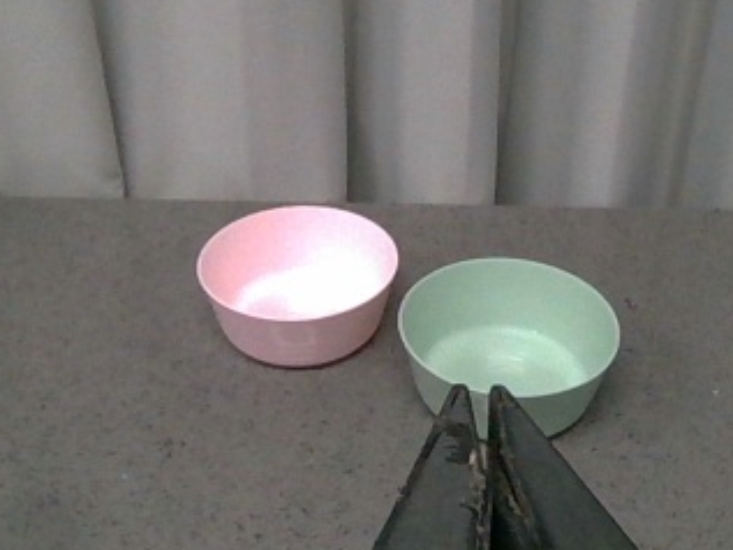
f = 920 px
* **the green bowl at 512,338 depth:** 22.0 in
* **point 146,530 vs point 21,139 nearer:** point 146,530
* **point 190,51 z distance from camera:** 25.4 in
* **depth at point 121,160:** 28.3 in
* **nearest to cam (point 699,354|point 320,49):** point 699,354
* **range to point 569,5:** 25.3 in
